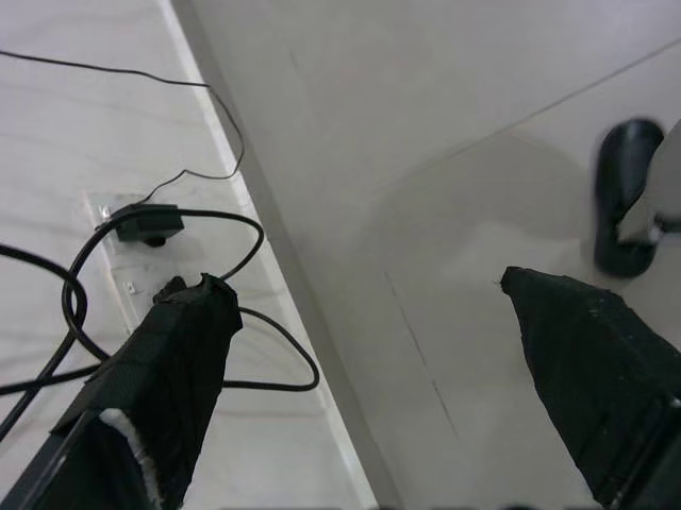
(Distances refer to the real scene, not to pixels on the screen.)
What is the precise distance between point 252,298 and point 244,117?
1.188 feet

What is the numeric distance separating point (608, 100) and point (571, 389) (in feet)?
1.86

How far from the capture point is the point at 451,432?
64.0 cm

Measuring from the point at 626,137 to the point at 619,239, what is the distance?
0.403 ft

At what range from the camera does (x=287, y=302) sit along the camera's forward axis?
0.68 metres

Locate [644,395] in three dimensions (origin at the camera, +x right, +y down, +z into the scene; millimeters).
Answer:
(44, 21, 63)

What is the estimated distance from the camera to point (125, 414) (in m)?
0.06

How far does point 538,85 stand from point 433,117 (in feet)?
0.46

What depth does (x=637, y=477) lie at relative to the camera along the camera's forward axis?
0.214 feet

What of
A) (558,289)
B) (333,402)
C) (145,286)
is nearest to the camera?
(558,289)

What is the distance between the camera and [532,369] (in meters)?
0.10

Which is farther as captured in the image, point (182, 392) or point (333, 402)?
point (333, 402)

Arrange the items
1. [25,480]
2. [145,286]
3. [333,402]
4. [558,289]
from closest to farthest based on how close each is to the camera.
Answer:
[25,480] → [558,289] → [145,286] → [333,402]

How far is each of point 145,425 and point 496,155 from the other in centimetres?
59.4

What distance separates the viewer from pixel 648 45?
1.657ft

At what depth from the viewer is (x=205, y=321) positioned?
0.09 m

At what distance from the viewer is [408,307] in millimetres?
658

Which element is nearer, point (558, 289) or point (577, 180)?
point (558, 289)

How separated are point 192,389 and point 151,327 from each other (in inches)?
0.53

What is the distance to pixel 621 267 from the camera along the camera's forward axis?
0.53 metres

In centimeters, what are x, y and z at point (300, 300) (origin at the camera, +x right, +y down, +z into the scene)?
(-7.1, 7.5, 71.5)

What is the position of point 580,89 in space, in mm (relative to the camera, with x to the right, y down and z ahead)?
(295, -206, 538)

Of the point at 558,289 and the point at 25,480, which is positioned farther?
the point at 558,289
